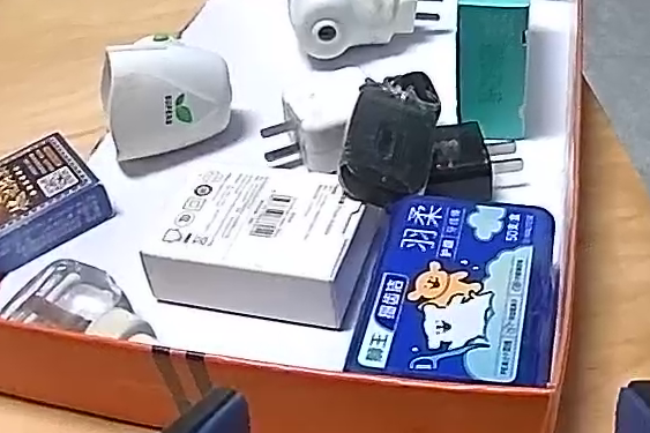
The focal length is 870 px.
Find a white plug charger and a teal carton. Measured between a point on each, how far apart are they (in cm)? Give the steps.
White plug charger: at (313, 120), depth ~ 35.0 cm
Teal carton: at (494, 34), depth ~ 34.5 cm
Offset across the image ~ 8.1 cm
Depth offset = 35.0 - 34.5 = 0.5 cm
Straight-line distance = sqrt(offset across the image**2 + depth offset**2) = sqrt(8.1**2 + 0.5**2) = 8.1 cm
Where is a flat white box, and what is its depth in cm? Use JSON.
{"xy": [267, 253], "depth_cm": 29.1}
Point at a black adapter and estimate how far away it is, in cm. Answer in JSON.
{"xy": [388, 137], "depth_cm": 32.0}
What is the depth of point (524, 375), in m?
0.242
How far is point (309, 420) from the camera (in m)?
0.243
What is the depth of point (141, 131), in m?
0.354
